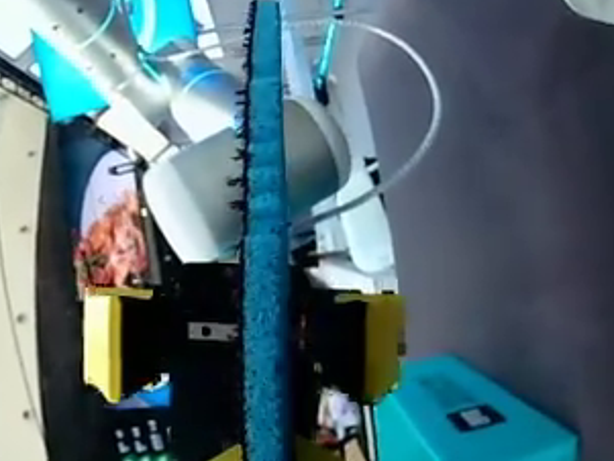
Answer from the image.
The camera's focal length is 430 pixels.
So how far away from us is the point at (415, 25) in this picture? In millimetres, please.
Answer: 589 millimetres
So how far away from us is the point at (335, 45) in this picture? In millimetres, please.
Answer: 4678 millimetres
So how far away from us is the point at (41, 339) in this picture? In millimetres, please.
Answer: 5124 millimetres
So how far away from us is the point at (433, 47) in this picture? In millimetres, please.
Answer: 547 millimetres
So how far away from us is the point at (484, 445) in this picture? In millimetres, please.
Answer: 353 millimetres
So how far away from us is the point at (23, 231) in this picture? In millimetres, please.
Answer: 5055 millimetres
